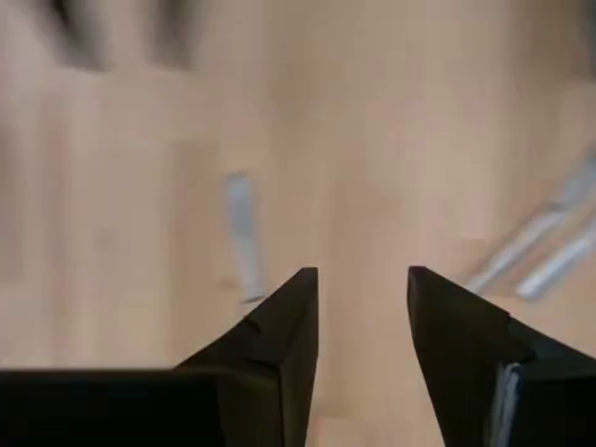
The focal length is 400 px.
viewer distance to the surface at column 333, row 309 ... 14 inches
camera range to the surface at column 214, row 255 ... 14 inches
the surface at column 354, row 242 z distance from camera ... 14 inches
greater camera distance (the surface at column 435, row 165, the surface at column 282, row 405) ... The surface at column 435, row 165
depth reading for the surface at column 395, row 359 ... 14 inches
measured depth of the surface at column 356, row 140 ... 13 inches
